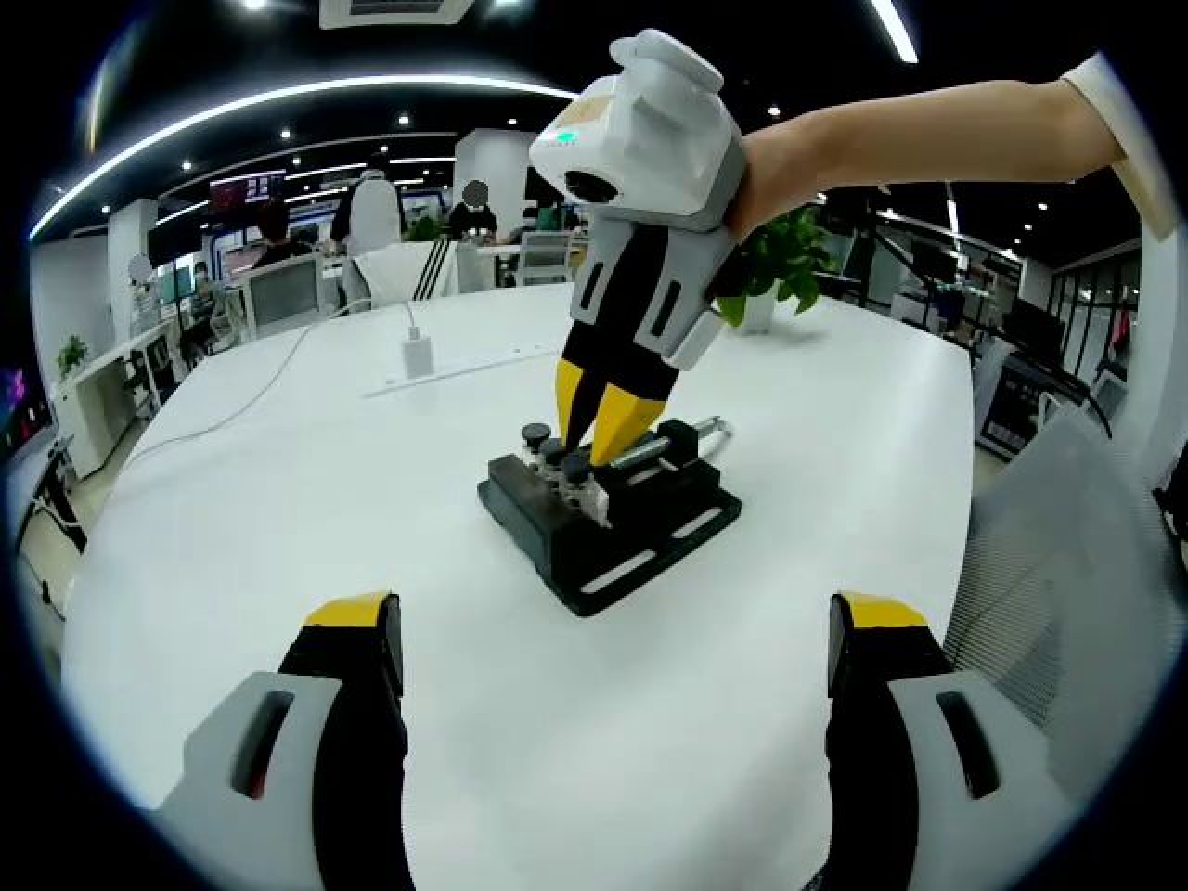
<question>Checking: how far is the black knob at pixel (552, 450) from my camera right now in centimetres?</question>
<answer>It's 22.5 cm away.</answer>
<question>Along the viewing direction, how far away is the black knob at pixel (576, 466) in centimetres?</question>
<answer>It's 21.2 cm away.</answer>
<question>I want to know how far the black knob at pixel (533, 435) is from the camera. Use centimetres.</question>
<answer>Somewhere near 23.8 cm.</answer>
